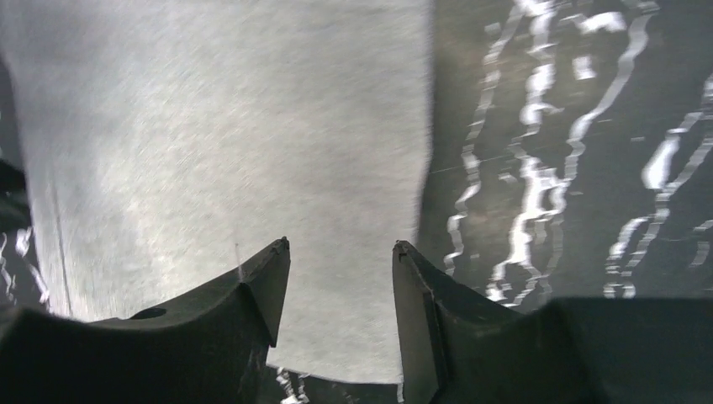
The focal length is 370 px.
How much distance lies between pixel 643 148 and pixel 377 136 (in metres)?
0.135

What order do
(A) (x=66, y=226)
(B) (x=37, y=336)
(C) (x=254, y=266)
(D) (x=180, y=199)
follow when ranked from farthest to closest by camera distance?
1. (A) (x=66, y=226)
2. (D) (x=180, y=199)
3. (C) (x=254, y=266)
4. (B) (x=37, y=336)

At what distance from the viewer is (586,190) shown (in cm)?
19.3

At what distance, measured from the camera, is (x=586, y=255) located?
0.204 m

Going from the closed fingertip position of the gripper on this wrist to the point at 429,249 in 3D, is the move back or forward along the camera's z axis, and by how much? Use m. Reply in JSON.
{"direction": "forward", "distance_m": 0.071}

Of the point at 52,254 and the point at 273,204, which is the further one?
the point at 52,254

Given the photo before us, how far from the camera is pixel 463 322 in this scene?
6.1cm

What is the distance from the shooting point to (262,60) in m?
0.199

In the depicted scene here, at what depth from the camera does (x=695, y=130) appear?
17.6 centimetres

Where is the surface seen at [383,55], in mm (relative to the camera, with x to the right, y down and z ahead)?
(14, -78, 188)

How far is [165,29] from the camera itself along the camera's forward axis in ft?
0.668

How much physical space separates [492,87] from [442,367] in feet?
0.519

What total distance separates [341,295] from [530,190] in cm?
12.9

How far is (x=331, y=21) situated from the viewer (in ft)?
0.615

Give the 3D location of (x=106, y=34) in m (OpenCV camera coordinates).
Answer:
(-0.148, -0.100, 0.212)

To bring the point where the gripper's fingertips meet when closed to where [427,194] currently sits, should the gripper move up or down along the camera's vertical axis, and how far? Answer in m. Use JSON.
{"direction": "up", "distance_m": 0.024}

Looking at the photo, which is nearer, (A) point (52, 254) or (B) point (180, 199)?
(B) point (180, 199)

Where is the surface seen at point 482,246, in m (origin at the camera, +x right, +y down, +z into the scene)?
(0.073, 0.024, 0.213)

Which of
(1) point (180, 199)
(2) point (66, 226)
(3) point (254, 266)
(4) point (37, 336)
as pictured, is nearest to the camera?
(4) point (37, 336)

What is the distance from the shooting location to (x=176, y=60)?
208 millimetres

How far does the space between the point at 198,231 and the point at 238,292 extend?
169 mm

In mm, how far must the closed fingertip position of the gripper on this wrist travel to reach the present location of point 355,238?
74

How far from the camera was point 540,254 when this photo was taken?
209 mm

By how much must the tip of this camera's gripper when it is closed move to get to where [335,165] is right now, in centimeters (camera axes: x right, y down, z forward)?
(-0.4, -4.1, 6.2)

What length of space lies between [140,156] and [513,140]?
22.5 centimetres

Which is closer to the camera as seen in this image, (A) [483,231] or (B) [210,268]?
(A) [483,231]

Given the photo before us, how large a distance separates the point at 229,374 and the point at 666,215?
223 mm
